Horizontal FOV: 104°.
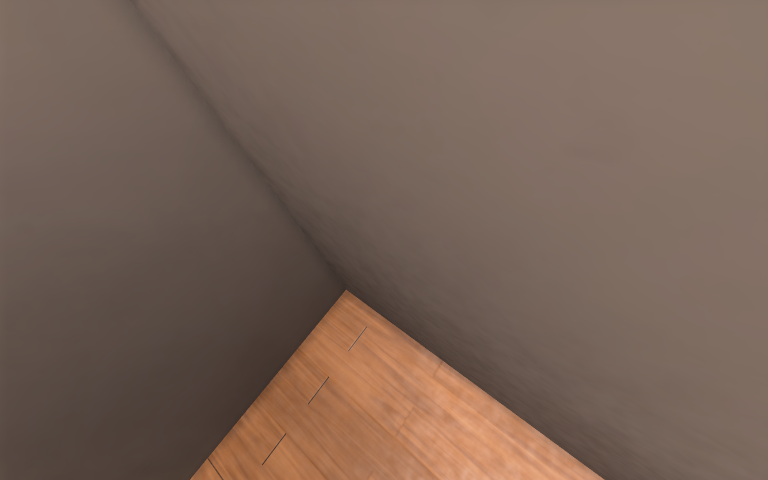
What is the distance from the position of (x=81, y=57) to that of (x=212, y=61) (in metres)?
0.193

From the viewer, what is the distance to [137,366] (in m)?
0.743

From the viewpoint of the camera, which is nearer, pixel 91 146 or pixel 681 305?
pixel 681 305

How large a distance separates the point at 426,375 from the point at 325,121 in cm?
114.1

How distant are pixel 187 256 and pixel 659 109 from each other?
2.720 ft

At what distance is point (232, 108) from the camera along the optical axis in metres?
0.517

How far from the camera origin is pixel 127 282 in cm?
62.8

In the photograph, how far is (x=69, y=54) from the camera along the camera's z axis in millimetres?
419

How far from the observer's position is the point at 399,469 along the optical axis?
3.558ft

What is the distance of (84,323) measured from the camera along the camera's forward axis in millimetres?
600

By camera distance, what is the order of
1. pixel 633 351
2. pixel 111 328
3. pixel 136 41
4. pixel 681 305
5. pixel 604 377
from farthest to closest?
1. pixel 111 328
2. pixel 136 41
3. pixel 604 377
4. pixel 633 351
5. pixel 681 305

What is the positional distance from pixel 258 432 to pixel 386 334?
25.39 inches

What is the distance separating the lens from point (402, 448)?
111.4 centimetres

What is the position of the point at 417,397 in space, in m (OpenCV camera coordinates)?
(0.133, 0.626, 1.190)

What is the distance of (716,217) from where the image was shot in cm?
16.4

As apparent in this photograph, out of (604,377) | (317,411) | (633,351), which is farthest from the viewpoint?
(317,411)

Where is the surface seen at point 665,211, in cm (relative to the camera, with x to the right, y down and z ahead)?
(16.8, -1.7, 17.9)

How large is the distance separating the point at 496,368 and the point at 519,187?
65.3cm

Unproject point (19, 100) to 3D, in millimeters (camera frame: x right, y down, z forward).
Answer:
(-491, -188, 403)

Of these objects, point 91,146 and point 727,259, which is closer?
point 727,259

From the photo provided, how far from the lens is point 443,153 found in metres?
0.264

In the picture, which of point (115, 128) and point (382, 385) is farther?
point (382, 385)

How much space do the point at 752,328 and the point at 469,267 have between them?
0.244m
